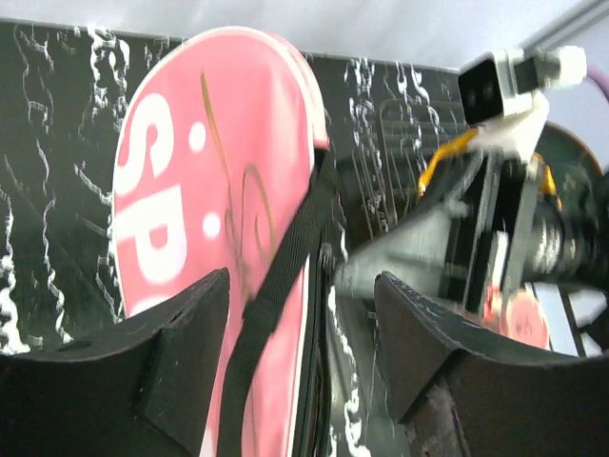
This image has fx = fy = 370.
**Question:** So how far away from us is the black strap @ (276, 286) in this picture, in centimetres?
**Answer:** about 22.4 cm

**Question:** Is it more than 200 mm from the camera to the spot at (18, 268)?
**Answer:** yes

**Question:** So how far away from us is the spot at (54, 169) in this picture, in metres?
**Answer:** about 0.353 m

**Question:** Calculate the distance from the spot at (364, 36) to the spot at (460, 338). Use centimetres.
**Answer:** about 54.2 cm

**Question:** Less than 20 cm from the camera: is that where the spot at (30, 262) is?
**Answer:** no

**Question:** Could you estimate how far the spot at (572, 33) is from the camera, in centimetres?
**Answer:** about 58.6 cm

